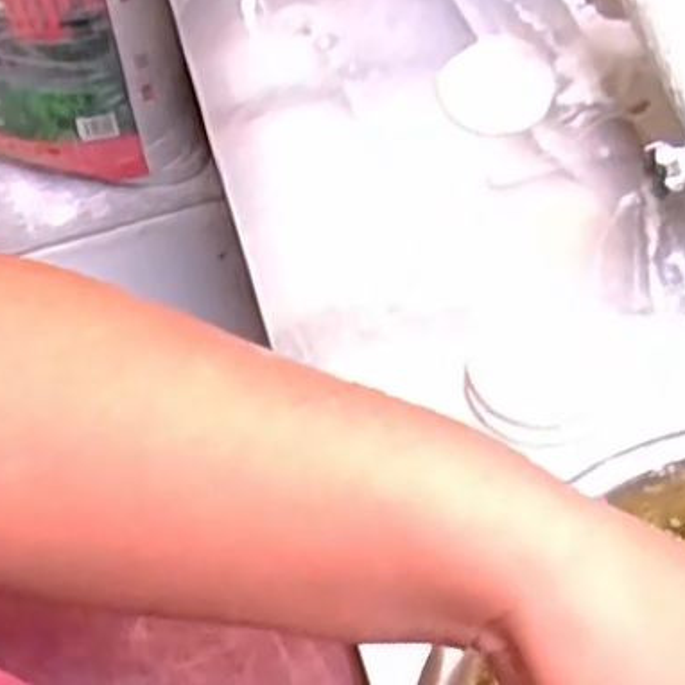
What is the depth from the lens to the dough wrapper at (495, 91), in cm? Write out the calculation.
Edges: (435, 86), (557, 86)
Actual span parallel to the image plane ≈ 7.7 cm
Apparent span = 557 - 435 = 122 px
Focal length ≈ 1140 px
Distance from the camera = focal length × actual span / apparent span = 1140 × 7.7 / 122 = 72.0 cm
